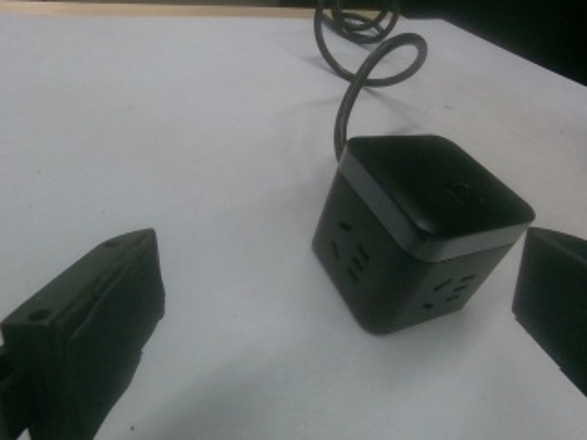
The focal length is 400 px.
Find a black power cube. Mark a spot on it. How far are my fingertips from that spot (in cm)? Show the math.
Where the fingertips would meet: at (333, 246), depth ≈ 11.4 cm
Black power cube: at (420, 224), depth ≈ 12.8 cm
Forward = object depth − fingertip depth = 12.8 − 11.4 = 1.4 cm
Right of the fingertips ≈ 3.0 cm
Down from the fingertips ≈ -0.6 cm
Total distance = √(forward² + right² + down²) = √(1.4² + 3.0² + (-0.6)²) = 3.4 cm
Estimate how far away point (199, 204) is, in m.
0.200
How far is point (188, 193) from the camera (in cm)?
20.4
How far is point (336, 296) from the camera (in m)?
0.175
